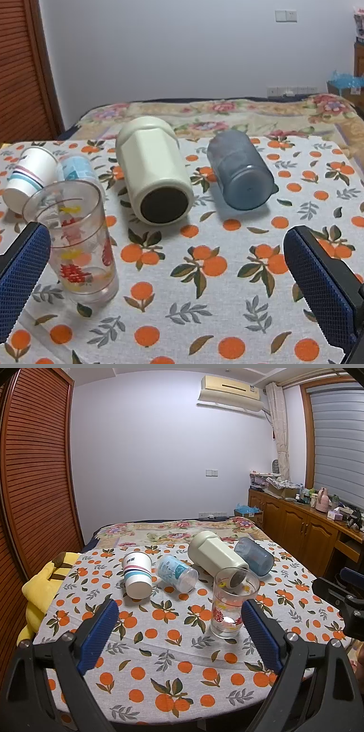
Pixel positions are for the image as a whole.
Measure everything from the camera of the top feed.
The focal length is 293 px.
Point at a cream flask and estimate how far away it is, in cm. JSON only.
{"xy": [153, 177], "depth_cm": 30.2}
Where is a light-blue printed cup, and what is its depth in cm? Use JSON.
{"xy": [77, 168], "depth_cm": 35.9}
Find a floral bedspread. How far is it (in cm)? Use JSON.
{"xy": [270, 112], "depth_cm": 131.4}
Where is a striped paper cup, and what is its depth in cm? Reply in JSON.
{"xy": [30, 178], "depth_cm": 35.8}
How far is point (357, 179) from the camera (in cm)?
34.9
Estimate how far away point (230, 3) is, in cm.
195.6
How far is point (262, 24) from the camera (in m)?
1.987
